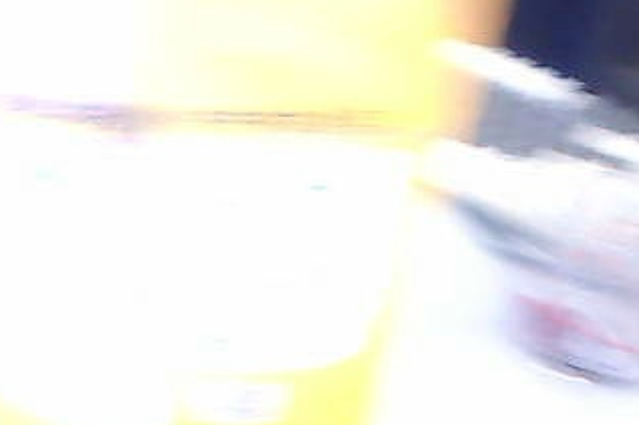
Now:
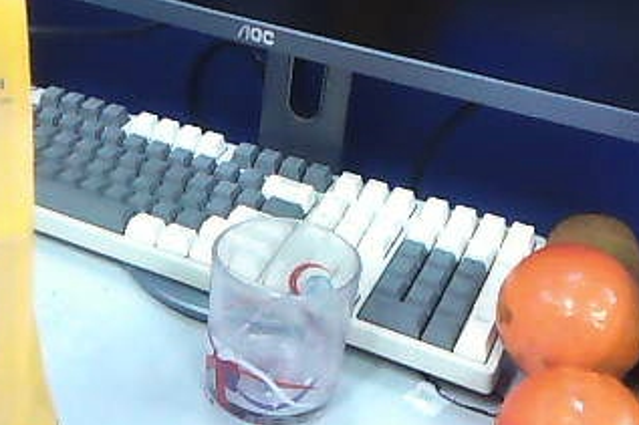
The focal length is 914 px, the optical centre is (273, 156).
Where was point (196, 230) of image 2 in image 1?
[538, 172]
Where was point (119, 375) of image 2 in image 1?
[443, 296]
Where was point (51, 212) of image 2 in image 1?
hidden
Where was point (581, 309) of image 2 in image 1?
out of view
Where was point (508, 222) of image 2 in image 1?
out of view
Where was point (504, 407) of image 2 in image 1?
out of view
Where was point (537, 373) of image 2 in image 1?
out of view
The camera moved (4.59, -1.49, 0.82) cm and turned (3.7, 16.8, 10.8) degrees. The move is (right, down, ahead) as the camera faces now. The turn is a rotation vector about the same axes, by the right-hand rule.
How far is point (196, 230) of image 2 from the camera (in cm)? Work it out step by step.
Same point in image 1: (538, 172)
Lens distortion: small
Without the rotation = (538, 172) rotated by (-3.7, -16.8, -10.8) degrees = (268, 206)
Disparity in x = 268 − 196 = 72 px
Pixels from centre = 268 − 273 = -5 px
Depth = (focal length × move right − pixels from centre × move ahead) ÷ disparity = (914 × 4.59 − (-5) × 0.82) ÷ 72 = (4195.26 − (-4.1)) ÷ 72 = 4199.36 ÷ 72 = 58.3 cm
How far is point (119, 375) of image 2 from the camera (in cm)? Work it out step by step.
Same point in image 1: (443, 296)
Lens distortion: small
Without the rotation = (443, 296) rotated by (-3.7, -16.8, -10.8) degrees = (203, 345)
Disparity in x = 203 − 119 = 84 px
Pixels from centre = 203 − 273 = -70 px
Depth = (focal length × move right − pixels from centre × move ahead) ÷ disparity = (914 × 4.59 − (-70) × 0.82) ÷ 84 = (4195.26 − (-57.4)) ÷ 84 = 4252.66 ÷ 84 = 50.6 cm
